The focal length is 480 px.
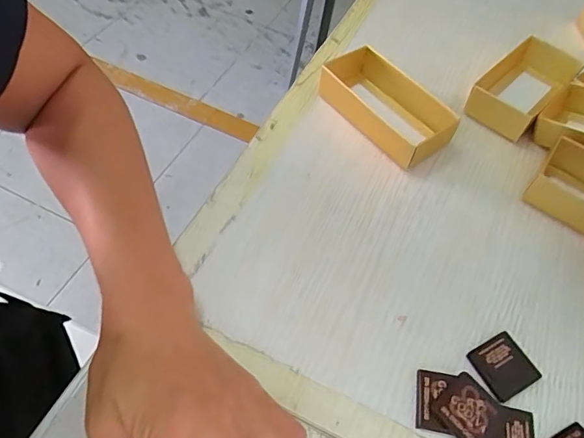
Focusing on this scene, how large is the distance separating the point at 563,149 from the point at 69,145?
37.9 centimetres

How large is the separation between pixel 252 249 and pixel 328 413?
121 millimetres

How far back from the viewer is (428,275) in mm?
342

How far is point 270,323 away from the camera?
30.6cm

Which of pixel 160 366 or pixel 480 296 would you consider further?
pixel 480 296

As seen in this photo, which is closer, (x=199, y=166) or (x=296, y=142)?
(x=296, y=142)

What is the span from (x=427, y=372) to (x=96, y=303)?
363 millimetres

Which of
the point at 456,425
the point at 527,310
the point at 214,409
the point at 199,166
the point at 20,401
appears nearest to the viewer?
the point at 214,409

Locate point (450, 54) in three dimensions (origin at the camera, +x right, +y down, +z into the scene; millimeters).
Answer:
(168, -174, 511)

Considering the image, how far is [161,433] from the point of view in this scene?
0.208m

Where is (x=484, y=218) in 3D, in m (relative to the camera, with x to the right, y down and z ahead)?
(0.152, -0.001, 0.379)

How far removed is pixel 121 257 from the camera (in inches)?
10.77

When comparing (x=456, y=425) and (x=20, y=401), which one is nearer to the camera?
(x=456, y=425)

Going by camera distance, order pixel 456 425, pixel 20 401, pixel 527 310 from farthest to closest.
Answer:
pixel 20 401 > pixel 527 310 > pixel 456 425

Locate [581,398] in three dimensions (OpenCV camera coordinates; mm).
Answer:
(179, 111, 298)

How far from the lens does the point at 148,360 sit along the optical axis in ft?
0.775

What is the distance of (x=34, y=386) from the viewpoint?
0.406m

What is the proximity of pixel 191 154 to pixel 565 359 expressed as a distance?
3.514 ft

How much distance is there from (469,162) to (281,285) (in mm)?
205

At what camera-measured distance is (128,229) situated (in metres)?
0.288

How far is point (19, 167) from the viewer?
0.481m

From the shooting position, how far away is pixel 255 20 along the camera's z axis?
1869mm
